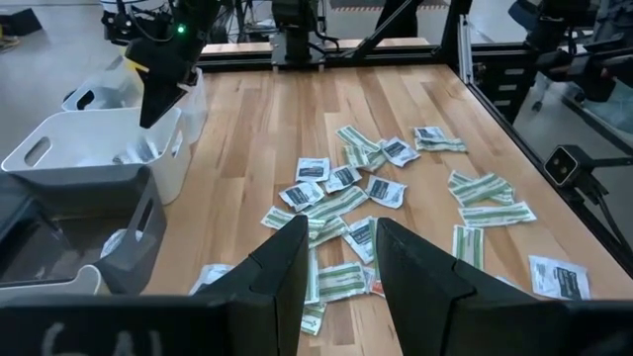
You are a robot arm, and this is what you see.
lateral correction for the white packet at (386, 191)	right
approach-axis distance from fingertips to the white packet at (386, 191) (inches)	12.7
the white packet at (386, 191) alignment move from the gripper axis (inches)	right: 3.3, then down: 4.4
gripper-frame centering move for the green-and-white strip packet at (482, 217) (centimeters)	right: 20.3, then down: 13.2
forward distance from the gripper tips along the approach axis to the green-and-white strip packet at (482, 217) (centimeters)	28.0
